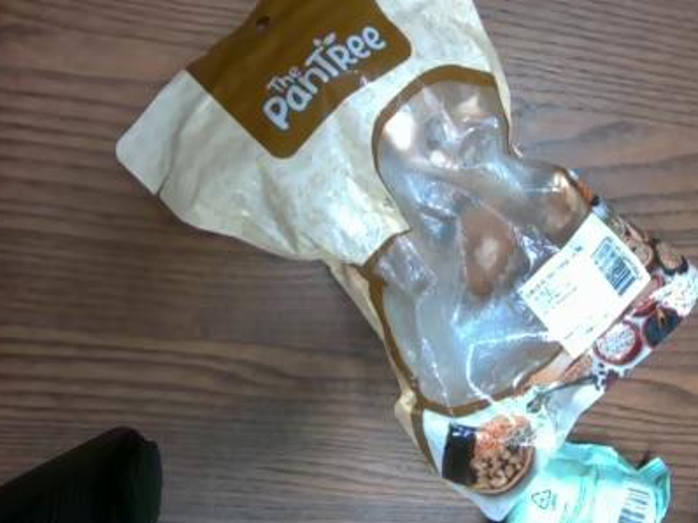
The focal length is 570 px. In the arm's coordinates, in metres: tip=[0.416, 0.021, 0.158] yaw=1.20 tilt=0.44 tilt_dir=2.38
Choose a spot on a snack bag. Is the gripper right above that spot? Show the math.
Snack bag: at (321, 146)
Spot straight below the gripper: (360, 316)
Gap right in the image: about -0.017 m
Gap up in the image: about 0.068 m
Image right, in the arm's axes = (cos(yaw), sin(yaw)) = (cos(1.20), sin(1.20)) = (0.362, 0.932)
Image up, in the arm's axes = (-sin(yaw), cos(yaw)) = (-0.932, 0.362)
Move = gap right * image right + gap up * image up = -0.017 * (0.362, 0.932) + 0.068 * (-0.932, 0.362) = (-0.070, 0.009) m
New position = tip + move = (0.416, 0.021) + (-0.070, 0.009) = (0.346, 0.030) m
Length of the move = sqrt((-0.070)^2 + 0.009^2) = 0.071 m
Lined up (within 0.02 m)? 0.071 >= 0.02, so no
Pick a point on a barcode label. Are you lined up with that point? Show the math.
Barcode label: at (637, 504)
Spot straight below the gripper: (360, 316)
Gap right in the image: about 0.127 m
Gap up in the image: about -0.088 m
Image right, in the arm's axes = (cos(yaw), sin(yaw)) = (cos(1.20), sin(1.20)) = (0.362, 0.932)
Image up, in the arm's axes = (-sin(yaw), cos(yaw)) = (-0.932, 0.362)
Move = gap right * image right + gap up * image up = 0.127 * (0.362, 0.932) + (-0.088) * (-0.932, 0.362) = (0.128, 0.087) m
New position = tip + move = (0.416, 0.021) + (0.128, 0.087) = (0.544, 0.108) m
Length of the move = sqrt(0.128^2 + 0.087^2) = 0.155 m
Lined up (within 0.02 m)? 0.155 >= 0.02, so no
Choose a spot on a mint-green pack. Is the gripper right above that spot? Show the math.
Mint-green pack: at (590, 511)
Spot straight below the gripper: (360, 316)
Gap right in the image: about 0.104 m
Gap up in the image: about -0.088 m
Image right, in the arm's axes = (cos(yaw), sin(yaw)) = (cos(1.20), sin(1.20)) = (0.362, 0.932)
Image up, in the arm's axes = (-sin(yaw), cos(yaw)) = (-0.932, 0.362)
Move = gap right * image right + gap up * image up = 0.104 * (0.362, 0.932) + (-0.088) * (-0.932, 0.362) = (0.120, 0.065) m
New position = tip + move = (0.416, 0.021) + (0.120, 0.065) = (0.536, 0.086) m
Length of the move = sqrt(0.120^2 + 0.065^2) = 0.136 m
Lined up (within 0.02 m)? 0.136 >= 0.02, so no
